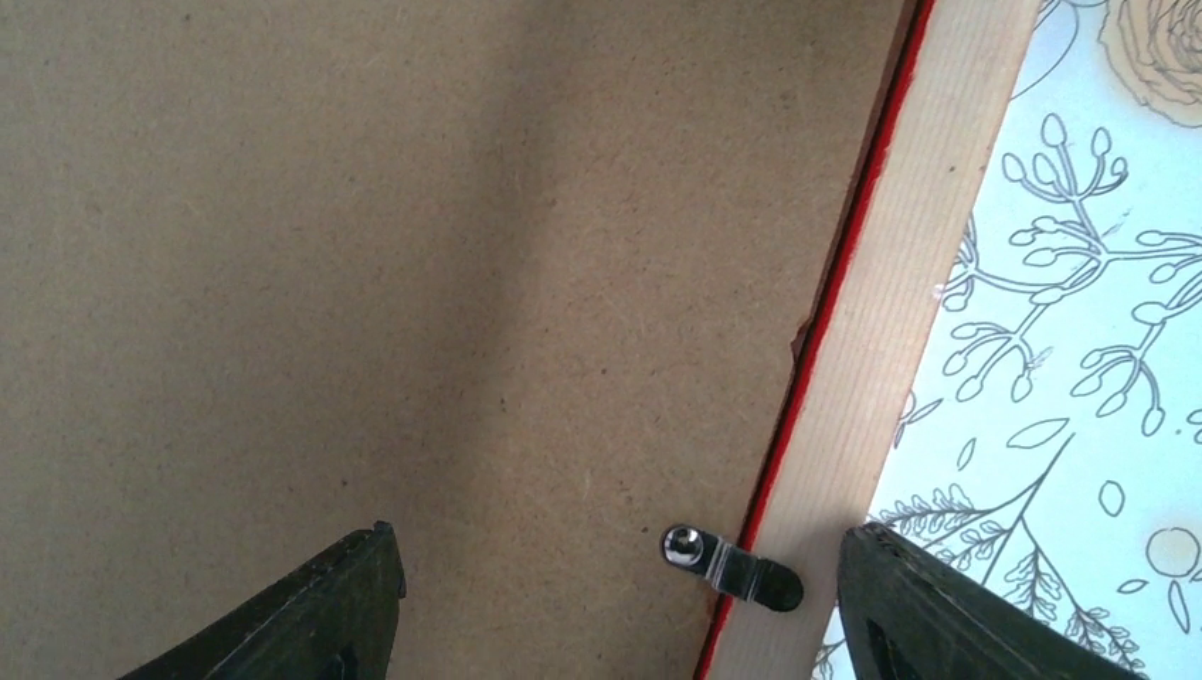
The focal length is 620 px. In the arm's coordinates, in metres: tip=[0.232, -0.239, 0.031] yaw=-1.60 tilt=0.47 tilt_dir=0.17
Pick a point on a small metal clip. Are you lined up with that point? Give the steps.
Small metal clip: pixel (744, 577)
Spot straight below the gripper: (628, 516)
Error right in the picture ≈ 0.021 m
Error up in the picture ≈ -0.009 m
Picture right, in the arm's axes = (cos(yaw), sin(yaw)) = (cos(-1.60), sin(-1.60)) = (-0.029, -1.000)
Picture up, in the arm's axes = (-sin(yaw), cos(yaw)) = (1.000, -0.029)
Move = error right * picture right + error up * picture up = 0.021 * (-0.029, -1.000) + (-0.009) * (1.000, -0.029) = (-0.010, -0.021) m
Goal = tip + move = (0.232, -0.239) + (-0.010, -0.021) = (0.222, -0.260) m
Length of the move = sqrt((-0.010)^2 + (-0.021)^2) = 0.023 m
Lined up (within 0.02 m)? 0.023 >= 0.02, so no
